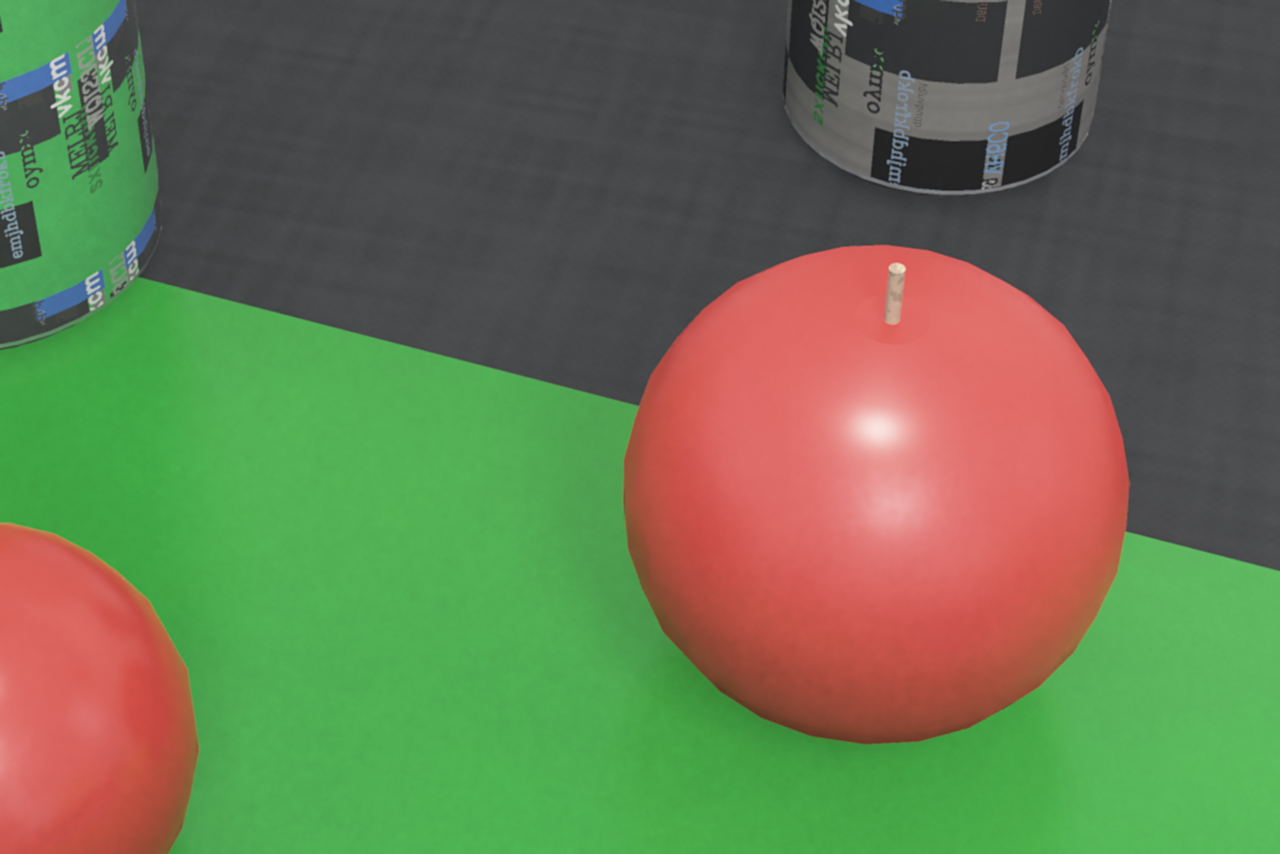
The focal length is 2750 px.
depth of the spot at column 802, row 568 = 413 millimetres
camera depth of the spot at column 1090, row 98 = 568 millimetres
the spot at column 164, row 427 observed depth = 513 millimetres
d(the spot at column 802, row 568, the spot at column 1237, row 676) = 101 millimetres
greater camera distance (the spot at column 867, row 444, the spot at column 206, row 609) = the spot at column 206, row 609
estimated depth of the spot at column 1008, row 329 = 427 millimetres
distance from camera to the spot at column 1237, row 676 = 473 millimetres
